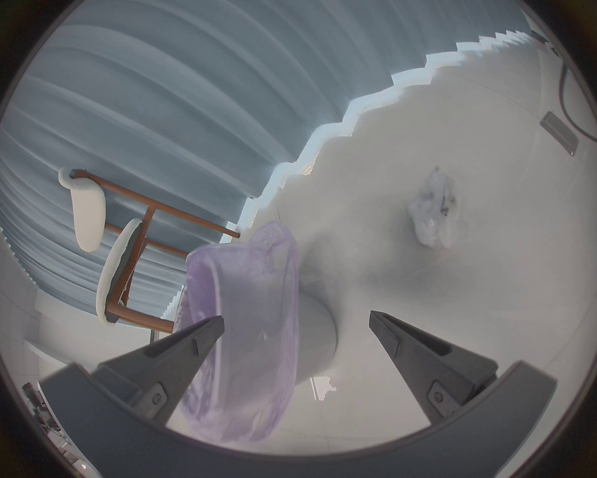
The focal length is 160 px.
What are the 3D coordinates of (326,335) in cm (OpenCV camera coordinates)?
(5.2, 17.4, 26.3)

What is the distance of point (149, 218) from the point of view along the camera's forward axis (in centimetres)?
47.0

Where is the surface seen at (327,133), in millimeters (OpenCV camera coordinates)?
(115, -410, 550)

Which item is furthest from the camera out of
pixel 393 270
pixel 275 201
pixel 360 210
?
pixel 275 201

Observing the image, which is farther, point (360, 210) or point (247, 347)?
point (360, 210)

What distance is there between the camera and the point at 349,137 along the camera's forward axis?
46.2cm

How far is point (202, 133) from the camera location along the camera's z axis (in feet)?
1.399

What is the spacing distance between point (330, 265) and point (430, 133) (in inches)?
15.85

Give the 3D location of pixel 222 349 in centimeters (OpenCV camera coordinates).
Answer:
(-6.5, 9.4, 11.3)

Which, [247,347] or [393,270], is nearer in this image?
[247,347]

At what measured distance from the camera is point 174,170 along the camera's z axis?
1.611ft

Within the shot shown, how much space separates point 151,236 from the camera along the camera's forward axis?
2.132 ft

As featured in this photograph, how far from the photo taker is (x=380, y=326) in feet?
0.267

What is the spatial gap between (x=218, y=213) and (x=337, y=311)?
0.613m

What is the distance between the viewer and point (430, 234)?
0.670 ft

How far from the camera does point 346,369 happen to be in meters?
0.242

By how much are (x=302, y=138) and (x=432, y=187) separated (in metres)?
0.490

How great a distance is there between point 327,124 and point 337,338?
0.665m

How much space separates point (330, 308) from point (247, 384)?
234 millimetres

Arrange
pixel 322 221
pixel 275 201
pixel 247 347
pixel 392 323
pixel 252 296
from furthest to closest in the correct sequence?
pixel 275 201, pixel 322 221, pixel 252 296, pixel 247 347, pixel 392 323

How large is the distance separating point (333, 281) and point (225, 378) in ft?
0.888

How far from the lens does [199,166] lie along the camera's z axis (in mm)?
530

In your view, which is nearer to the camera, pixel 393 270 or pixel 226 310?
pixel 226 310
